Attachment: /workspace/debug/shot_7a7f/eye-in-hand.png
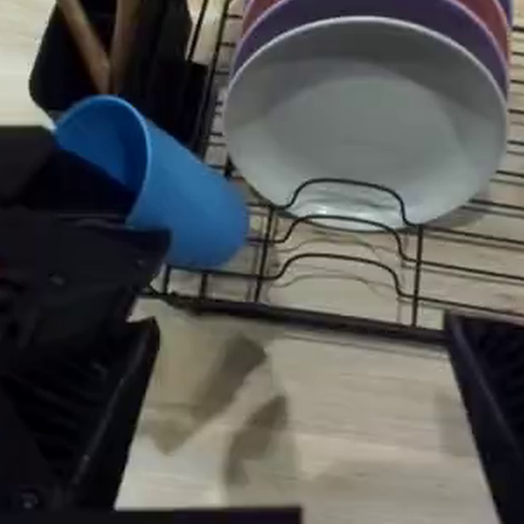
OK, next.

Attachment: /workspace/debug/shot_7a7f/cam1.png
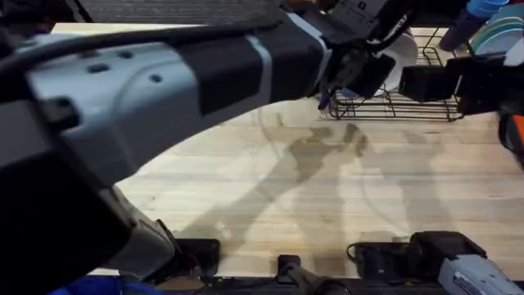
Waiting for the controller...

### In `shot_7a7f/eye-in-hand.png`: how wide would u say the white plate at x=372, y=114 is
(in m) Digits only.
0.170

